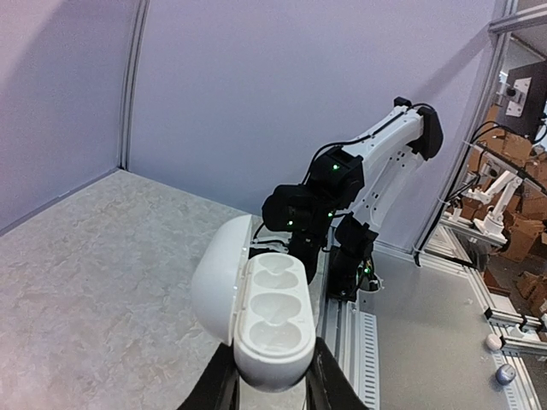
What's the camera-distance offset of the point at (149,198) beyond the point at (455,360)? Reply in plain English.
Answer: The gap is 30.4 cm.
How far off is the point at (356,357) from whoever took this picture? Reply in plain English.
Answer: Close to 45.9 cm.
depth from camera for the point at (312,367)
Reply in plain English.
Answer: Somewhere near 7.4 cm.
Depth of the point at (241,56) from the viewer? Reply in plain English.
Answer: Around 73.5 cm.
How far is the point at (234,32) located from the point at (455,360)? Reply in plain English.
Answer: About 97.5 cm apart.
